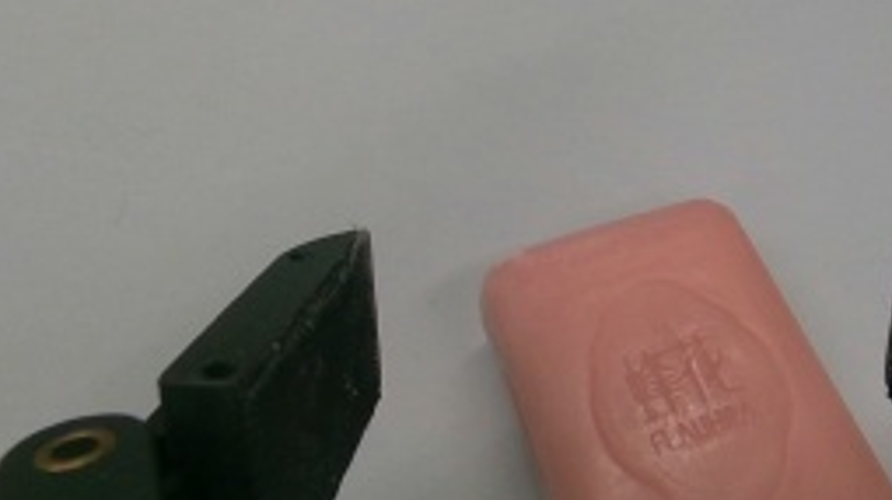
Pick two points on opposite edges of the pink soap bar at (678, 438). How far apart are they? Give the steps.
Real size ~ 5.1 cm
Endpoints: (547, 486), (830, 385)
Apparent size = sqrt((830 - 547)**2 + (486 - 385)**2) = 300 px
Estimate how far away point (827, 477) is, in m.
0.120
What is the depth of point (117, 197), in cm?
18.5
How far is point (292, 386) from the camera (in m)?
0.074
